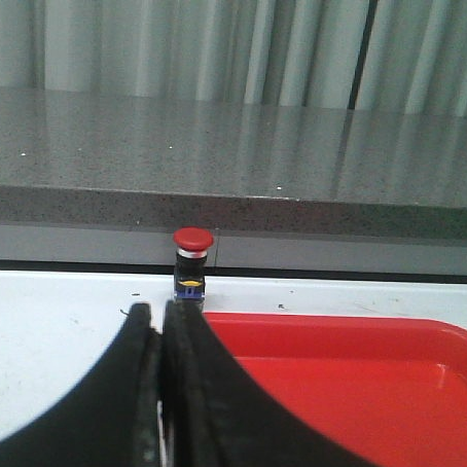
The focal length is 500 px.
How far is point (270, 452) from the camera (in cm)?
6.4
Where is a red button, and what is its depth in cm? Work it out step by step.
Pixel: (191, 239)
Endpoints: (173, 239), (213, 239)
Size in pixels = 213 - 173 = 40 px
Actual size ≈ 3.7 cm
Distance = focal length × actual size / size in pixels = 500 × 3.7 / 40 = 46.2 cm
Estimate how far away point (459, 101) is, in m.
1.159
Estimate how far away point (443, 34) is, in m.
1.094
